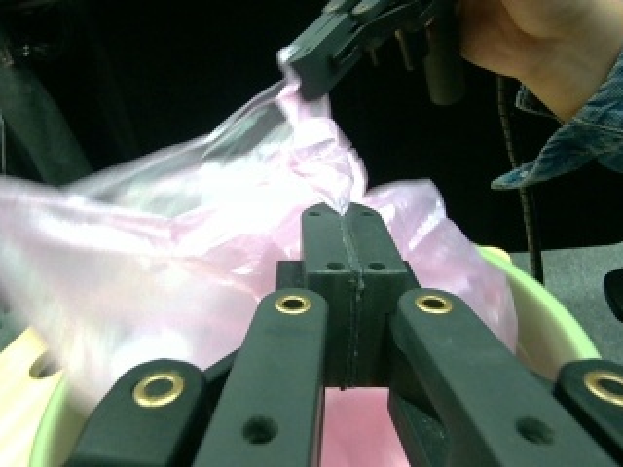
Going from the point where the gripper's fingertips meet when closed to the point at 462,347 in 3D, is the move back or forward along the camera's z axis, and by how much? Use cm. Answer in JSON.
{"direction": "back", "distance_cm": 4.9}

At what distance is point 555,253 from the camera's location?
1500mm

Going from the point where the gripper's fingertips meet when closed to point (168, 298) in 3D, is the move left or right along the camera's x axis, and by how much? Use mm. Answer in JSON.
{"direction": "left", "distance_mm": 66}

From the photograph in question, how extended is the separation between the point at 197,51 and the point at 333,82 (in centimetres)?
110.1

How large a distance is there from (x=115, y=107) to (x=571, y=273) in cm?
158.6

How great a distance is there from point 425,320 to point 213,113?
1.282m

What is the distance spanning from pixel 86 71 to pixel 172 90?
30.1 centimetres

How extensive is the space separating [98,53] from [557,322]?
4.700 ft

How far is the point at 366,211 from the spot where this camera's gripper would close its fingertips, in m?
0.028

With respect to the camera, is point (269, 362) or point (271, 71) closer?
point (269, 362)

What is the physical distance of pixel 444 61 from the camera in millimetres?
269

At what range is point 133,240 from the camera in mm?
178

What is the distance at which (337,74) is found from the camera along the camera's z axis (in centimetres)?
20.9

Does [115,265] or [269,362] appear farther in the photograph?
[115,265]

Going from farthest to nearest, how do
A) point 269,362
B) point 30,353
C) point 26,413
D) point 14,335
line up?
point 14,335 → point 30,353 → point 26,413 → point 269,362

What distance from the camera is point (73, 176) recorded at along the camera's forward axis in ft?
4.641

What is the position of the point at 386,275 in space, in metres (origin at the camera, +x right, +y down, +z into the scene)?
(0.015, 0.009, 0.087)

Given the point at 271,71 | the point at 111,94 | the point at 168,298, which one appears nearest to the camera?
the point at 168,298

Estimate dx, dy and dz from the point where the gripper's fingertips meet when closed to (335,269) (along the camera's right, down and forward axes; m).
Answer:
(-0.002, 0.000, -0.024)

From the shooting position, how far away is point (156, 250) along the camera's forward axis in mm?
177

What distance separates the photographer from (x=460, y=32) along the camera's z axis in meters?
0.267

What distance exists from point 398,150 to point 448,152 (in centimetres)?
13.6

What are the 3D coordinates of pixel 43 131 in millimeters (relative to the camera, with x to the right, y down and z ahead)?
(-858, -328, 1329)

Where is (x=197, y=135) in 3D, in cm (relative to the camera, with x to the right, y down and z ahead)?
(-35.6, -30.7, 131.2)

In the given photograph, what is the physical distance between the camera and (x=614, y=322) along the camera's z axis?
121.3cm

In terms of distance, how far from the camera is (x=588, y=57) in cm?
26.6
